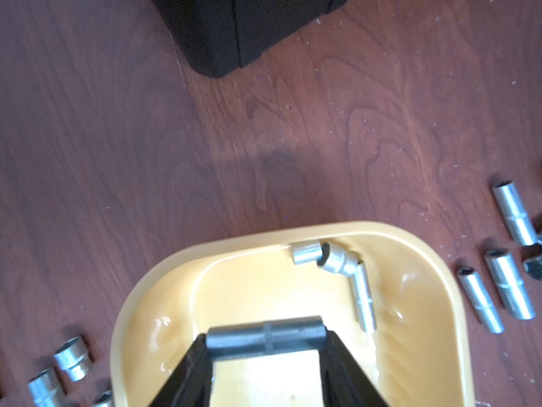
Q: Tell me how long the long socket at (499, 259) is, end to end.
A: Approximately 0.055 m.
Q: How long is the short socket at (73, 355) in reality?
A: Probably 0.026 m.
